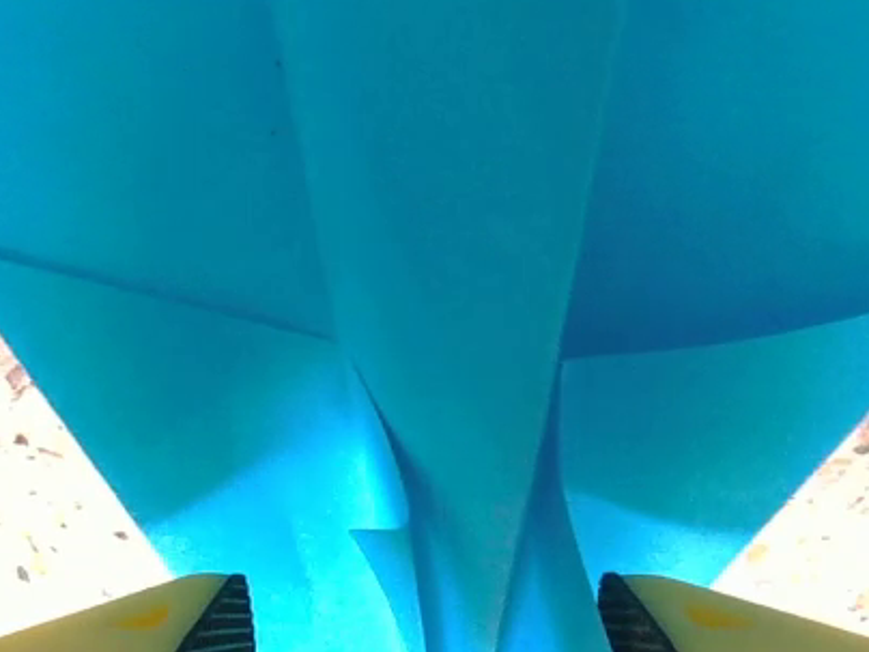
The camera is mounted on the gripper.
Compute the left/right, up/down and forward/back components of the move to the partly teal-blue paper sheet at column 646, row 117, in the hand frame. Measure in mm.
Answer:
27 millimetres right, 47 millimetres up, 35 millimetres forward
